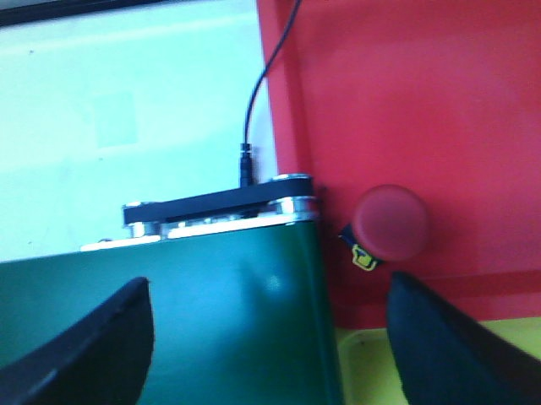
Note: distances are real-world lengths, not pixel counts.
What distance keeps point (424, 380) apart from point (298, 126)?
205 mm

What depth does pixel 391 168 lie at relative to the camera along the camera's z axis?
288 millimetres

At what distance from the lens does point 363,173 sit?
289mm

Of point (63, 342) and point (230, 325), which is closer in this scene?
point (63, 342)

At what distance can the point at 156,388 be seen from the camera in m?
0.208

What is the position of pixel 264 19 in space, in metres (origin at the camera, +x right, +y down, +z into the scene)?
(-0.002, -0.116, 0.281)

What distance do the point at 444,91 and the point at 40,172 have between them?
29.7 cm

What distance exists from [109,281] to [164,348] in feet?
0.147

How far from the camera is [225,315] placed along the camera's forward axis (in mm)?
211

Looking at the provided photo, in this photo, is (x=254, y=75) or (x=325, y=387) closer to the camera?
(x=325, y=387)

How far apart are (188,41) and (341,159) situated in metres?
0.146

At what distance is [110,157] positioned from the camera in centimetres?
30.7

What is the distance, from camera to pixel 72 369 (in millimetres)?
72

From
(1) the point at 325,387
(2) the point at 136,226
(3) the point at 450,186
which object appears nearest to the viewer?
(1) the point at 325,387

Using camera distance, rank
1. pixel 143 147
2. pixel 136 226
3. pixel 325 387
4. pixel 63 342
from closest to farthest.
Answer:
1. pixel 63 342
2. pixel 325 387
3. pixel 136 226
4. pixel 143 147

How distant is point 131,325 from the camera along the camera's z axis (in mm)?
97

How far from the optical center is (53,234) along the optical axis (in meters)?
0.301

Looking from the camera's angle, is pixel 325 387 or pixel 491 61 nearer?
pixel 325 387

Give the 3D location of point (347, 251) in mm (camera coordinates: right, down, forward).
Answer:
(54, 40, 279)

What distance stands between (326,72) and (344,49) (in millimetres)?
22

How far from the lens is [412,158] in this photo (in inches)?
11.34

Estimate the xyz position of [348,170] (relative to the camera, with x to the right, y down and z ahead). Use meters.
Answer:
(0.056, -0.015, 0.290)

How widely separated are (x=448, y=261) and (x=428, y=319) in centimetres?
20.2
